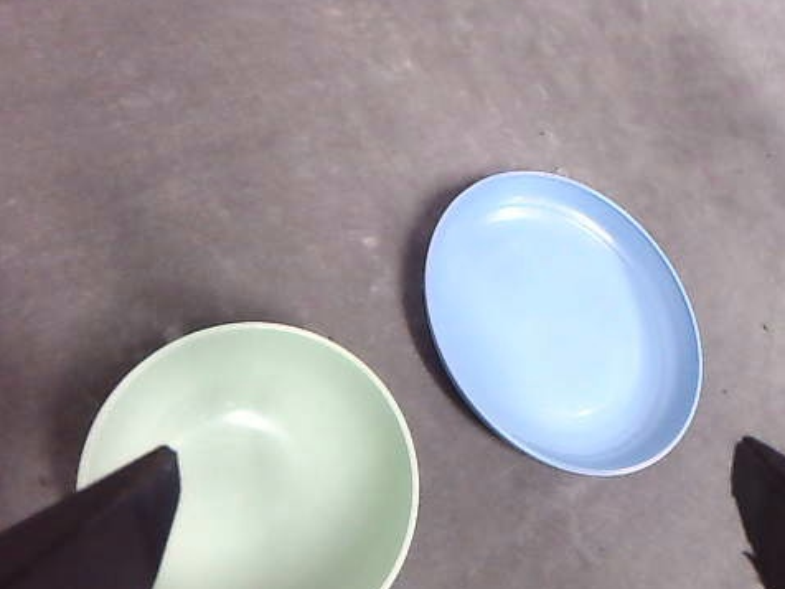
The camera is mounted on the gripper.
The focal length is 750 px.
The forward offset of the blue plate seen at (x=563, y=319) from the gripper's fingertips along the gripper's pointing direction is 338 mm.
The horizontal offset in the image from the tool tip to the green bowl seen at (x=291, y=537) is 79 mm left.
Relative to the end effector, the blue plate falls on the right.
The forward offset of the green bowl from the gripper's fingertips along the gripper's pointing direction is 179 mm.
